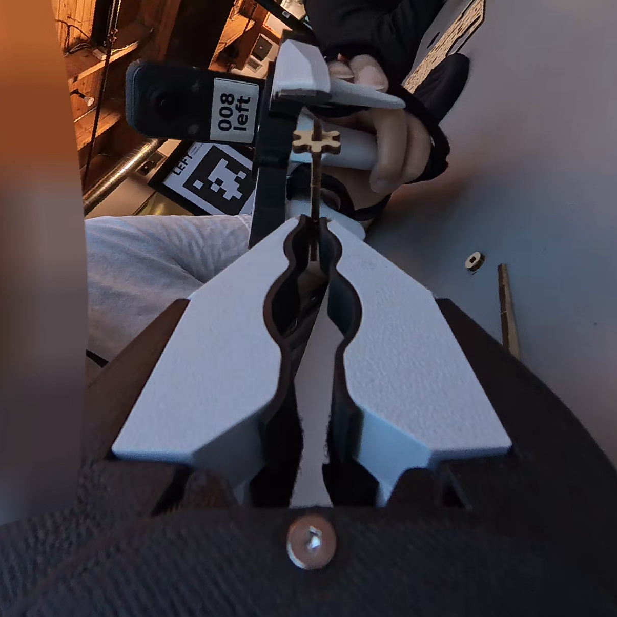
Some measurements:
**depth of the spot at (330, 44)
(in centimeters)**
It's 97.7 cm away.

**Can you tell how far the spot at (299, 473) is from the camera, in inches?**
Depth: 10.6 in.

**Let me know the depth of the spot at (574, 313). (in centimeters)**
Roughly 14.0 cm.

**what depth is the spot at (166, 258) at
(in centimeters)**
It's about 41.5 cm away.

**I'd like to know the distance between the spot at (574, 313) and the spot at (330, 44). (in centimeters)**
They're about 108.2 cm apart.

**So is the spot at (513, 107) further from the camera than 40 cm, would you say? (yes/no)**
no

